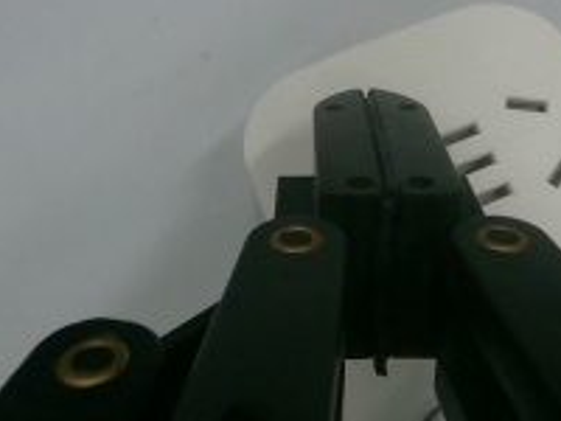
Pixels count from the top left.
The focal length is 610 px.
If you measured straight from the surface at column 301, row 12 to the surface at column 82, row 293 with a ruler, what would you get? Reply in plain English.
I'd say 0.088 m.
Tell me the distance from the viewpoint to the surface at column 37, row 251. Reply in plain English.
It's about 0.145 m away.
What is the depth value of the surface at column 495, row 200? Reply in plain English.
The depth is 0.106 m.
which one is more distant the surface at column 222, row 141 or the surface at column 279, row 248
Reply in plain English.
The farther one is the surface at column 222, row 141.
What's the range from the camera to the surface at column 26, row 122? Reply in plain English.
Maybe 0.155 m.
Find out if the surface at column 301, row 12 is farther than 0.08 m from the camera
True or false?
True
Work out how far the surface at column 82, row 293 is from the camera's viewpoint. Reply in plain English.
About 0.141 m.
